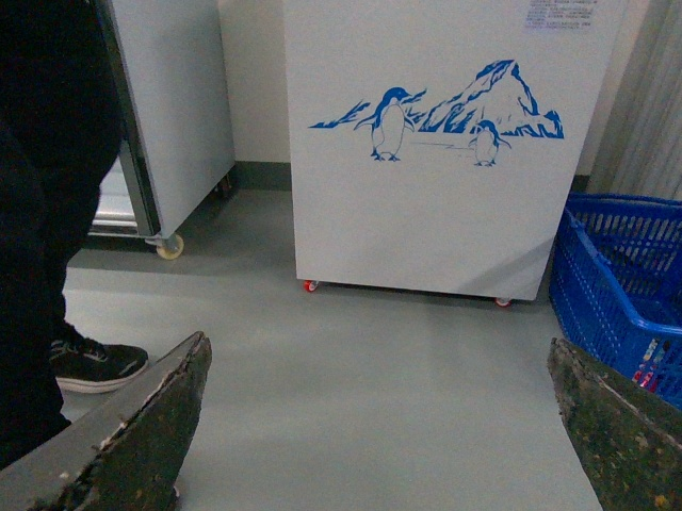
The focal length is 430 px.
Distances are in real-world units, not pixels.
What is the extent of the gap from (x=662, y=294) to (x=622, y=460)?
106.7 cm

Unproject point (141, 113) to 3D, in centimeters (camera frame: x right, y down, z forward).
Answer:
(-40.8, -30.3, 86.3)

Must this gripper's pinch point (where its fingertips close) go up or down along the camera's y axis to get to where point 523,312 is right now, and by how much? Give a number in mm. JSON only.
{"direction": "down", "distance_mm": 91}

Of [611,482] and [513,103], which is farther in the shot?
[513,103]

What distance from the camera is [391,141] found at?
2.479ft

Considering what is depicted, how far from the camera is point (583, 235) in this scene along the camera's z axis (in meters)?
0.761

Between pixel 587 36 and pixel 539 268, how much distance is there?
42.2cm

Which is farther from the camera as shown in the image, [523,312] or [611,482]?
[523,312]

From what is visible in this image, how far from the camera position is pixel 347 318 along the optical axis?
2.952 feet

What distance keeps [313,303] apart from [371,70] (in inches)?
19.13

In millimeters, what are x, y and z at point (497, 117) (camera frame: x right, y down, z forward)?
(261, -240, 706)

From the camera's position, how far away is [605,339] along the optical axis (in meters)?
0.690

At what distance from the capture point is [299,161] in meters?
0.804

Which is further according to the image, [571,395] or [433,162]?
[433,162]

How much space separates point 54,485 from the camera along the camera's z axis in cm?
5.7

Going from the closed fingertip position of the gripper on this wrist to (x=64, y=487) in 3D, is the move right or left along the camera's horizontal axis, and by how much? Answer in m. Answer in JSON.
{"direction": "left", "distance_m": 0.046}

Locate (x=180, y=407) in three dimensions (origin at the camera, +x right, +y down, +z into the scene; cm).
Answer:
(-3.2, 2.9, 8.4)

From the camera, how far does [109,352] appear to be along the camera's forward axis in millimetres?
841

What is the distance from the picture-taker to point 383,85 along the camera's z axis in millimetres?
707

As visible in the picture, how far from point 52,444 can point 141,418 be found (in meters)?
0.012

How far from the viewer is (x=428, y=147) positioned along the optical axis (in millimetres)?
753

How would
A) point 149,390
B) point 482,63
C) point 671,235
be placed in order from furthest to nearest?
point 671,235, point 482,63, point 149,390

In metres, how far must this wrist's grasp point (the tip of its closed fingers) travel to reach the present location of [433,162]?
0.711

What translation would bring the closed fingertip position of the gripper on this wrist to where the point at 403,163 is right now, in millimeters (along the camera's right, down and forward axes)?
(105, -200, 674)

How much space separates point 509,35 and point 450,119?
148 mm

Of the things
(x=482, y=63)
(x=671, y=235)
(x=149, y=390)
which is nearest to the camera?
(x=149, y=390)

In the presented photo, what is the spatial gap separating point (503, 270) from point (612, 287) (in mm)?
235
